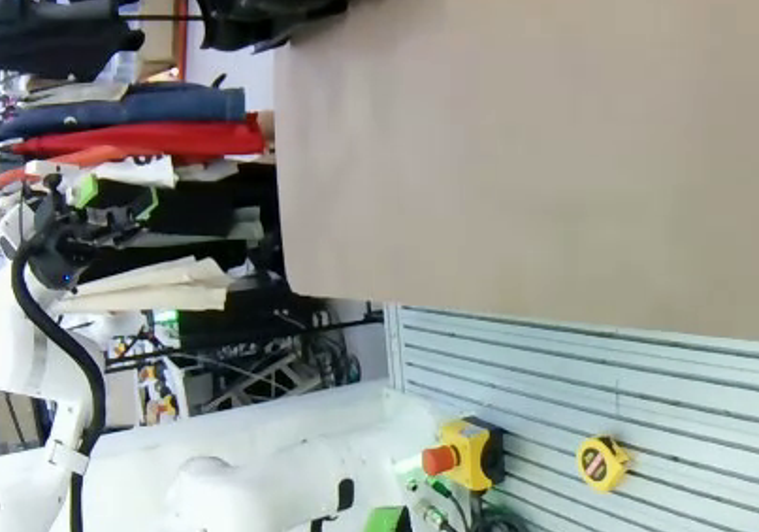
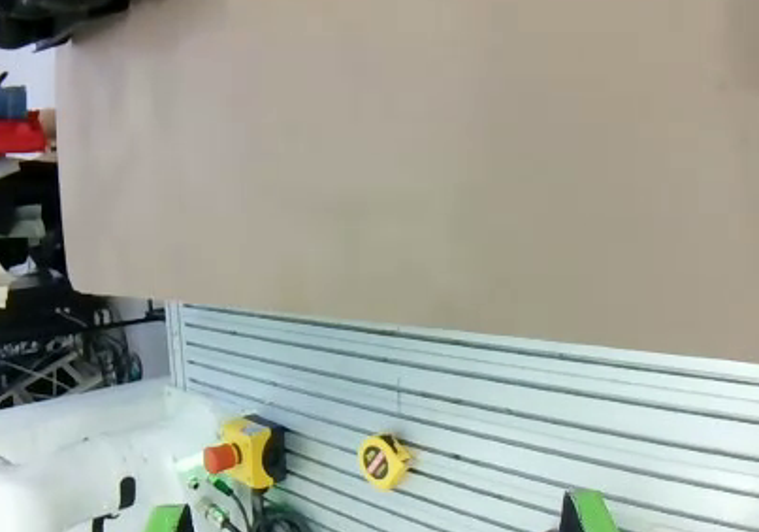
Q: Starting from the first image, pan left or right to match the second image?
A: right
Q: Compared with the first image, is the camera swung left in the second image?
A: no
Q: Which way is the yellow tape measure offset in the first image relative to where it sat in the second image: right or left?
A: right
